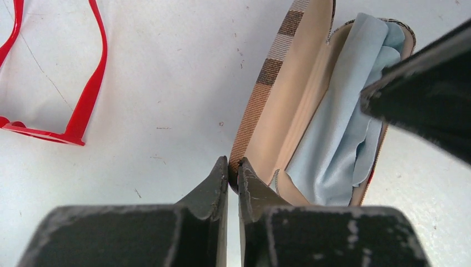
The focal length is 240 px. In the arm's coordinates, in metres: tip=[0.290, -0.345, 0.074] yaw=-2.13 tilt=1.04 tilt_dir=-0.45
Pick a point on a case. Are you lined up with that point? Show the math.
Case: at (291, 85)
Spot straight below the gripper: (248, 164)
Gap right in the image: about 0.037 m
Gap up in the image: about 0.052 m
Image right, in the arm's axes = (cos(yaw), sin(yaw)) = (cos(-2.13), sin(-2.13)) = (-0.531, -0.848)
Image up, in the arm's axes = (-sin(yaw), cos(yaw)) = (0.848, -0.531)
Move = gap right * image right + gap up * image up = 0.037 * (-0.531, -0.848) + 0.052 * (0.848, -0.531) = (0.024, -0.059) m
Target = tip + move = (0.290, -0.345) + (0.024, -0.059) = (0.314, -0.404) m
Length of the move = sqrt(0.024^2 + (-0.059)^2) = 0.064 m
Lined up (within 0.02 m)? 0.064 >= 0.02, so no
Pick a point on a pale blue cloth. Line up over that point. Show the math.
Pale blue cloth: at (331, 164)
Spot straight below the gripper: (248, 164)
Gap right in the image: about 0.067 m
Gap up in the image: about -0.001 m
Image right, in the arm's axes = (cos(yaw), sin(yaw)) = (cos(-2.13), sin(-2.13)) = (-0.531, -0.848)
Image up, in the arm's axes = (-sin(yaw), cos(yaw)) = (0.848, -0.531)
Move = gap right * image right + gap up * image up = 0.067 * (-0.531, -0.848) + (-0.001) * (0.848, -0.531) = (-0.036, -0.056) m
Target = tip + move = (0.290, -0.345) + (-0.036, -0.056) = (0.254, -0.401) m
Length of the move = sqrt((-0.036)^2 + (-0.056)^2) = 0.067 m
Already lined up (within 0.02 m)? 0.067 >= 0.02, so no
